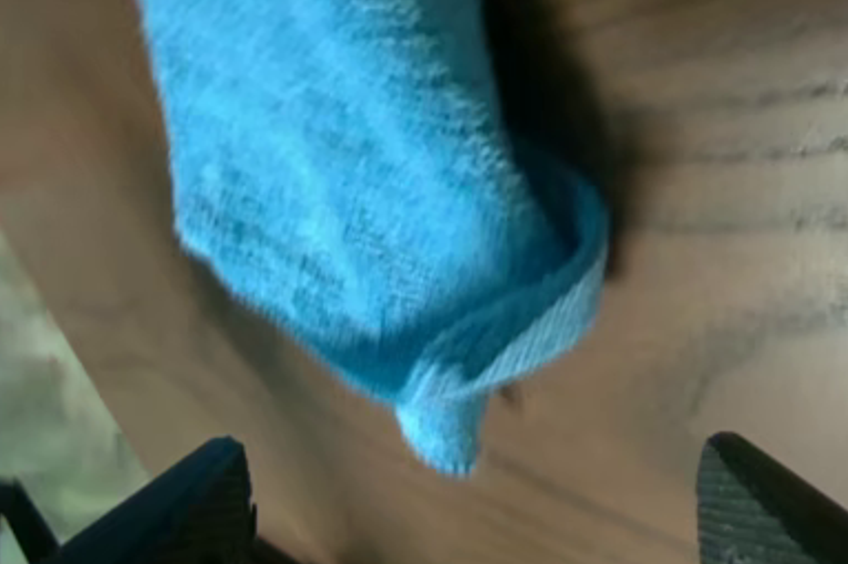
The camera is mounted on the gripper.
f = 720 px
The TCP reaches the blue terry cloth at x=386, y=222 after a tool-frame translation of 1.6 cm left, 1.4 cm up and 5.6 cm forward.
